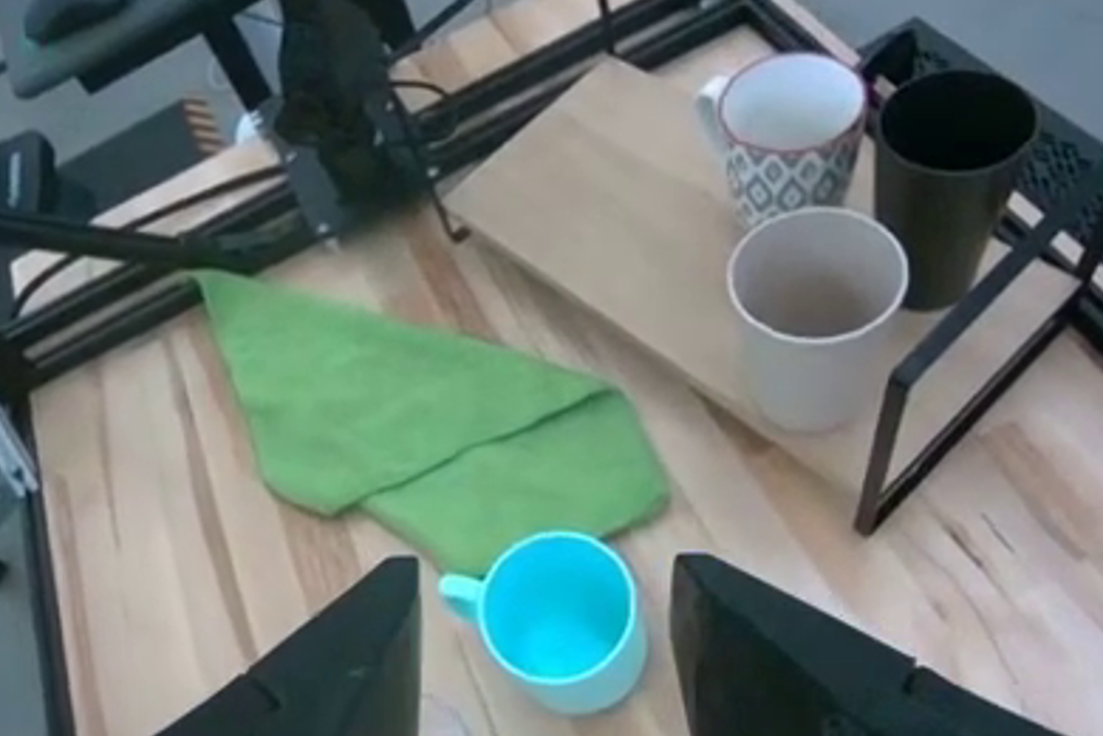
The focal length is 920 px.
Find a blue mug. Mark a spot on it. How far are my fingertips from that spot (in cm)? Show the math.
Where the fingertips would meet: at (547, 585), depth ≈ 10.9 cm
Blue mug: at (552, 604), depth ≈ 54.8 cm
Ahead = object depth - fingertip depth = 54.8 - 10.9 = 43.9 cm
Right of the fingertips ≈ 4.6 cm
Down from the fingertips ≈ 8.6 cm
Distance = √(ahead² + right² + down²) = √(43.9² + 4.6² + 8.6²) = 45.0 cm
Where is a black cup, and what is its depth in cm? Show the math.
Location: (960, 117)
Edge pixels: (877, 159), (999, 212)
Size in pixels = √((999 - 877)² + (212 - 159)²) = 133 px
True size ≈ 7.0 cm
Depth = focal length · true size / size in pixels = 920 · 7.0 / 133 = 48.4 cm
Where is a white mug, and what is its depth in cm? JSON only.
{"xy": [779, 111], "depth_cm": 56.1}
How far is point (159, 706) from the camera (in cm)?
63.7
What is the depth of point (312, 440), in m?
0.704
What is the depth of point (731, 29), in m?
0.811
